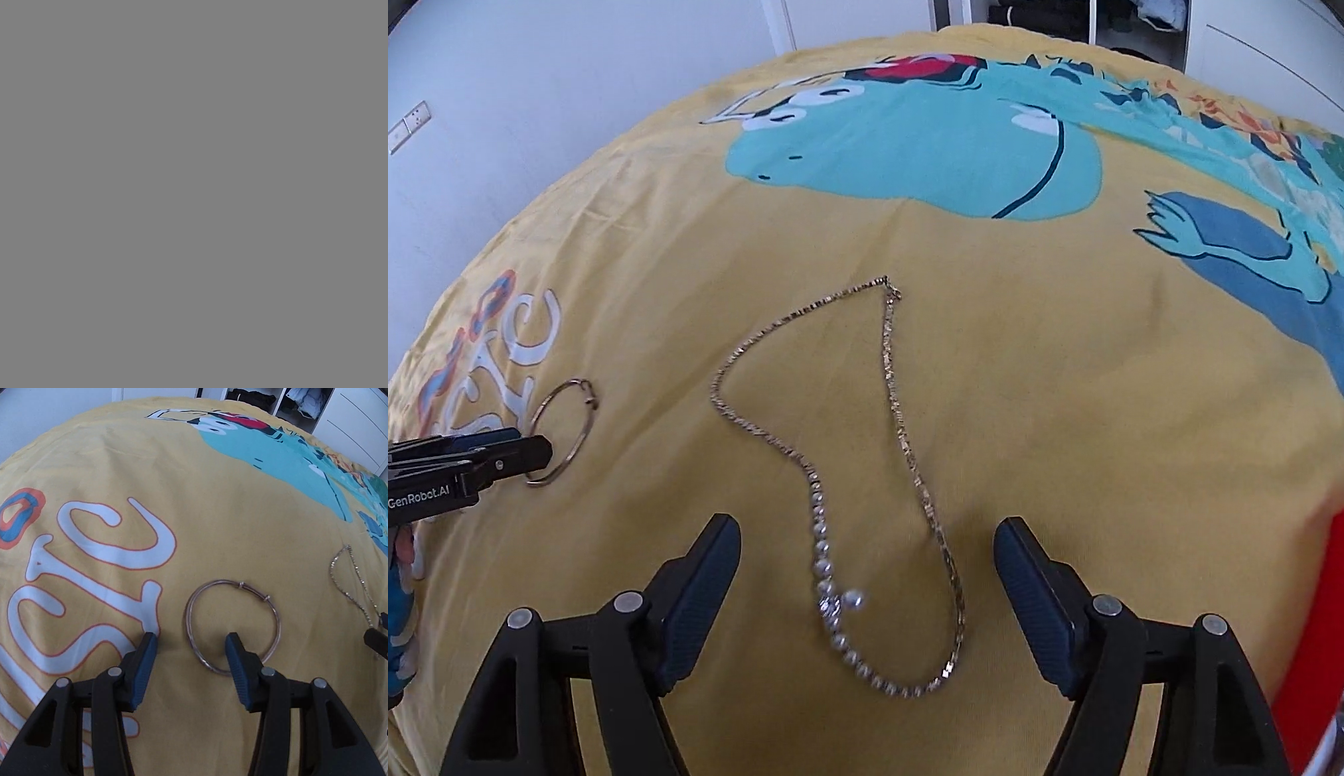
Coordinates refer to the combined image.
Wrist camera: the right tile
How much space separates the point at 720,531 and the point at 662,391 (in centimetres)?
9.4

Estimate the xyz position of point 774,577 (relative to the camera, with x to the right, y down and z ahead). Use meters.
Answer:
(-0.028, 0.059, 0.115)

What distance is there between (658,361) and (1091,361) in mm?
188

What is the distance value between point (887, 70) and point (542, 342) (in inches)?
19.97

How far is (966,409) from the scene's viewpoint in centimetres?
13.6

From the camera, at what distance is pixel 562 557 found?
129 millimetres

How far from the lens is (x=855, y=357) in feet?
0.51

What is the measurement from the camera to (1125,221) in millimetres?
184

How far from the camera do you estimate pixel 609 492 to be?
0.471 ft

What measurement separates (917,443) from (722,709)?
0.11 meters

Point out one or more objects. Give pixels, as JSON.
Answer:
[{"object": "bangle", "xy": [584, 384]}, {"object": "open wardrobe", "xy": [1057, 2]}, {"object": "chain necklace", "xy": [821, 546]}]

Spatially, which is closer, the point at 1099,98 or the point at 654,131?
the point at 1099,98

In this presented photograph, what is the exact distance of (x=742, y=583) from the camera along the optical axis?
115 millimetres

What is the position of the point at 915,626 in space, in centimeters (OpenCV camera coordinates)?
(1.4, 6.8, 10.2)

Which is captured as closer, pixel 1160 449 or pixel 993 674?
pixel 993 674

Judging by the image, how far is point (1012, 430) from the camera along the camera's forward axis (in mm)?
129

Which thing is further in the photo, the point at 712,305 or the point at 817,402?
the point at 712,305

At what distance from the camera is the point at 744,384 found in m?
0.16
